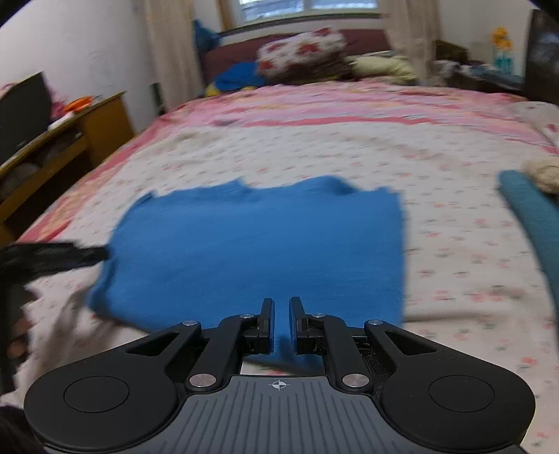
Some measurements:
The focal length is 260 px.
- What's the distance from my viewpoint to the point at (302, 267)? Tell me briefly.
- Around 22.8 cm.
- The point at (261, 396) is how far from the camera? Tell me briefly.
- Roughly 5.1 cm from the viewpoint.
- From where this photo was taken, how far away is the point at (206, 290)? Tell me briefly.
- Somewhere near 22.5 cm.
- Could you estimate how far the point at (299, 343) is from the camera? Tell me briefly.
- Roughly 9.3 cm from the viewpoint.
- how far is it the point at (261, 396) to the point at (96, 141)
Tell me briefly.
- Close to 157.9 cm.
